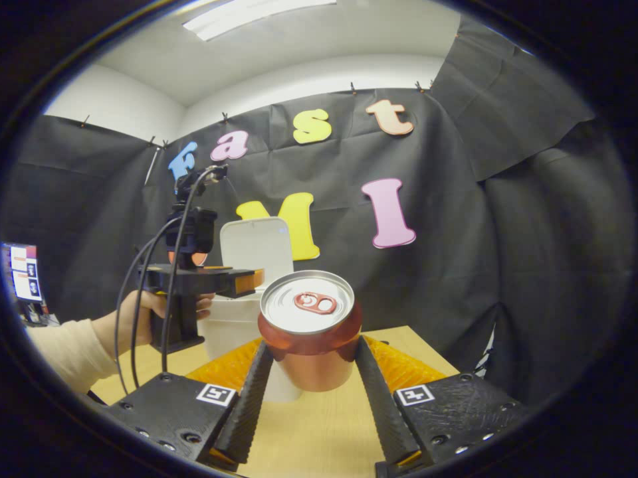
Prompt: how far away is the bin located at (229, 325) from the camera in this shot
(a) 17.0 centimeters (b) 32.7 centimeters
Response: b

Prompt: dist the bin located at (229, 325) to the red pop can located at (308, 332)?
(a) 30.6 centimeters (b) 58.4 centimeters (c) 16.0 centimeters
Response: a

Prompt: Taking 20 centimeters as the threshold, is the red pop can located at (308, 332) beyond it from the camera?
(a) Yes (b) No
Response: b

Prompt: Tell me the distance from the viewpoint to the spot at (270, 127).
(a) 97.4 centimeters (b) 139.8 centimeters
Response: a

